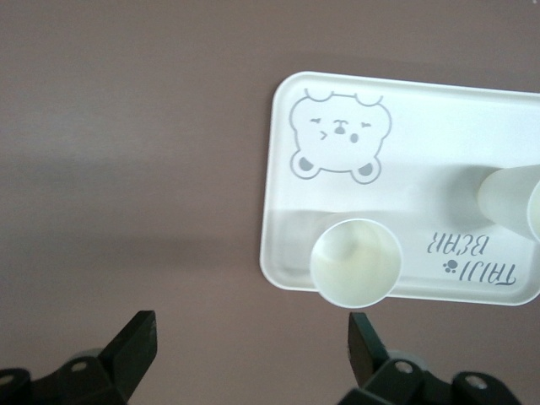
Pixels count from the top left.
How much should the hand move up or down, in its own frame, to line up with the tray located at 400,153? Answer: The up/down move of the end effector in its own frame that lines it up with the tray located at 400,153 is 0.10 metres up.
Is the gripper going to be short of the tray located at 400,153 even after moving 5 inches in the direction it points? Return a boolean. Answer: True
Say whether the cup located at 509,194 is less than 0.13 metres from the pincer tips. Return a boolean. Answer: False
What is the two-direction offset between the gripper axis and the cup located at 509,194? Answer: The in-plane displacement from the gripper axis to the cup located at 509,194 amounts to 0.22 metres right and 0.06 metres up.
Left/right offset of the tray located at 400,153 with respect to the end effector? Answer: 0.14 metres right to line up with the tray located at 400,153.
